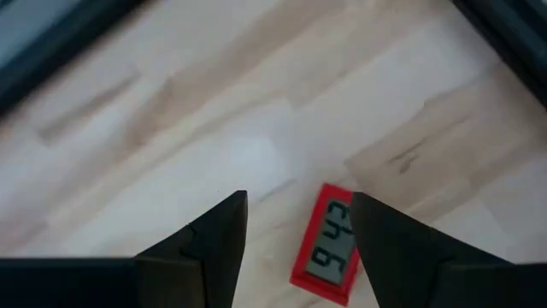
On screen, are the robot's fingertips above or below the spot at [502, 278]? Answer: above
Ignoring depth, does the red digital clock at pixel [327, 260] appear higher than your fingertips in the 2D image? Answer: no
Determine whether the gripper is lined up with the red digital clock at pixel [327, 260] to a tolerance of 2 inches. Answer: no
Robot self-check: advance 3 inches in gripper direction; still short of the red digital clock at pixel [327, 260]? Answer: no
